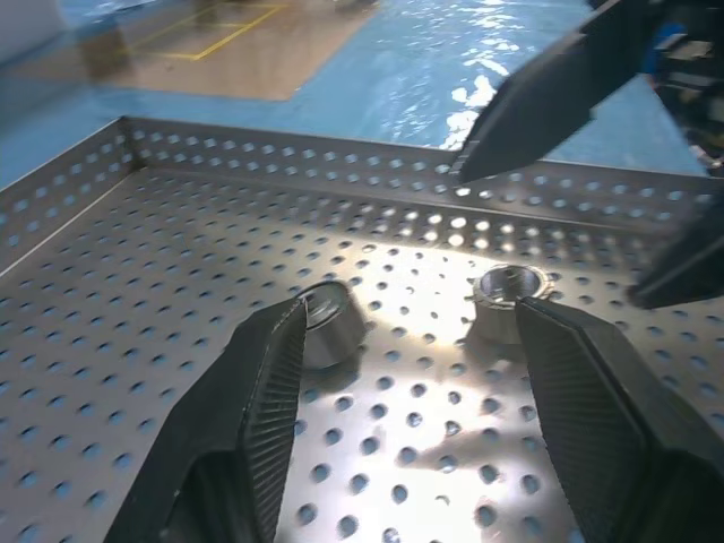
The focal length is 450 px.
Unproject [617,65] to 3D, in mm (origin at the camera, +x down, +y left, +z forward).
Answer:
(-63, -75, 129)

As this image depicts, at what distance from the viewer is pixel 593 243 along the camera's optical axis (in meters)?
0.259

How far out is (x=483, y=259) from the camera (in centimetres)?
25.0

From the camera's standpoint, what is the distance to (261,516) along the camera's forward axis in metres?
0.067

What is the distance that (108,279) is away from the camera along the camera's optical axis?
24.8 centimetres

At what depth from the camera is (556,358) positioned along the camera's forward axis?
3.27 inches

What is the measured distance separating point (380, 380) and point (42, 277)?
0.673 ft

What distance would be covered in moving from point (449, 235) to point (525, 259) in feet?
0.151

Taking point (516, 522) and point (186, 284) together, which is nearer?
point (516, 522)

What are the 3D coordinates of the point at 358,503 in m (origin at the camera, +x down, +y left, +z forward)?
(0.079, 0.002, 0.153)

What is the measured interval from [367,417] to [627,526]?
12.2 centimetres

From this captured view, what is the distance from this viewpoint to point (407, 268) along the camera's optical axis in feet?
0.809

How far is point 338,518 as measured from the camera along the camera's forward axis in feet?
0.491

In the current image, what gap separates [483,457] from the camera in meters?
0.164

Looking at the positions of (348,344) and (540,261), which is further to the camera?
(540,261)

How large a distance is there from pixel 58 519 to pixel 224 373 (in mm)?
137

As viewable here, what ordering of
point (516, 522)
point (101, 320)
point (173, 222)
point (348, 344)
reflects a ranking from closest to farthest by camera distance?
point (516, 522), point (348, 344), point (101, 320), point (173, 222)

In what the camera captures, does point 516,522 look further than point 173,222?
No

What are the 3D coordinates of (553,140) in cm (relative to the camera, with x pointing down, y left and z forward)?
(-4.2, -5.8, 13.5)

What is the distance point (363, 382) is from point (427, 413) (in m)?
0.030

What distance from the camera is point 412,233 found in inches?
10.64

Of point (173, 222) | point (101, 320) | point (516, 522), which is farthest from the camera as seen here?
point (173, 222)

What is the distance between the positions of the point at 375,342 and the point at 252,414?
0.144 metres
